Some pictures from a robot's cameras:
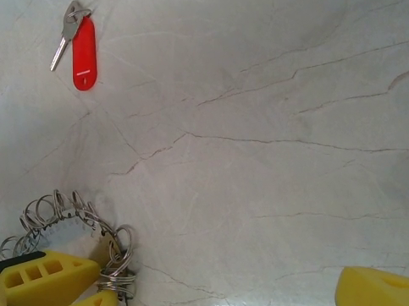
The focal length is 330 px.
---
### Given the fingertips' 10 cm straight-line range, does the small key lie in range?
no

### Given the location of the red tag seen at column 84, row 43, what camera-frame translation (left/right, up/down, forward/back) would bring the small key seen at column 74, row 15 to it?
0.7 cm right, then 2.0 cm down, then 0.4 cm back

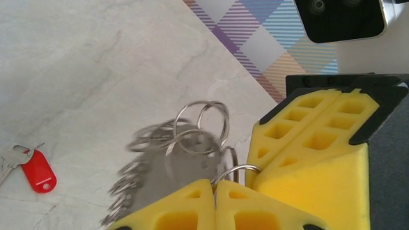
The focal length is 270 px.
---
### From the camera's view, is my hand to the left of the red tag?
no

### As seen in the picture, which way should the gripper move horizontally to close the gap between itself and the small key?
left

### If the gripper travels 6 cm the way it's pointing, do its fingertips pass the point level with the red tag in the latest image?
no

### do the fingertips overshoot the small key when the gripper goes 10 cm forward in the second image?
no

